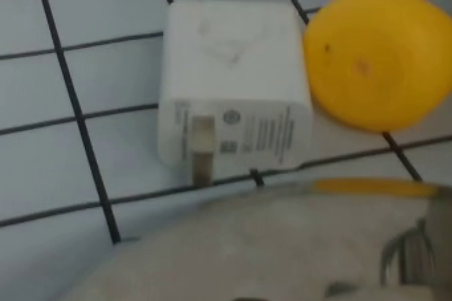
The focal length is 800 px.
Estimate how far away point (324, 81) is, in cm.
30.8
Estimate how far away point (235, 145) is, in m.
0.297
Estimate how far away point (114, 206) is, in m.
0.288
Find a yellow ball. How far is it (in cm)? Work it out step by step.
Pixel: (383, 53)
Edge pixels: (325, 111), (432, 4)
Apparent size = √((432 - 325)² + (111 - 4)²) = 151 px
Actual size ≈ 5.5 cm
Distance = focal length × actual size / apparent size = 800 × 5.5 / 151 = 29.1 cm
